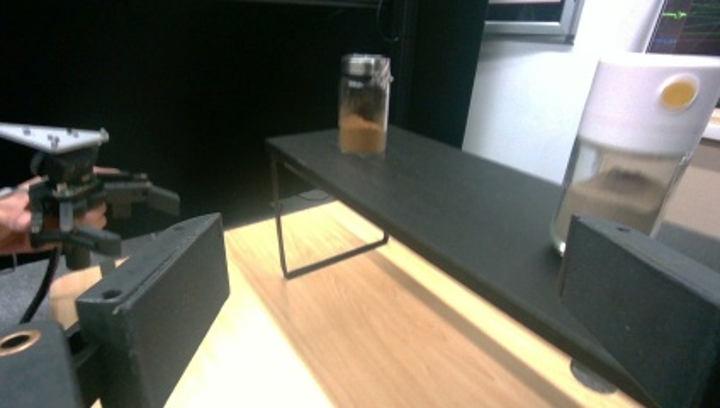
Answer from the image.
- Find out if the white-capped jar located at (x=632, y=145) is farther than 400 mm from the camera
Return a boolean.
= false
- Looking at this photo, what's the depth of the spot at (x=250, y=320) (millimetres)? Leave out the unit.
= 535
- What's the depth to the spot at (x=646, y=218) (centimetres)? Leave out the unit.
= 21.9
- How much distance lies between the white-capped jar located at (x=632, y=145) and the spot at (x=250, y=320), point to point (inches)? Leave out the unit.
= 19.5
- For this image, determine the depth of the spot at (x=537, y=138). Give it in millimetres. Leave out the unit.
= 1671
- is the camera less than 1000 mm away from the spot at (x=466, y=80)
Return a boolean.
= false
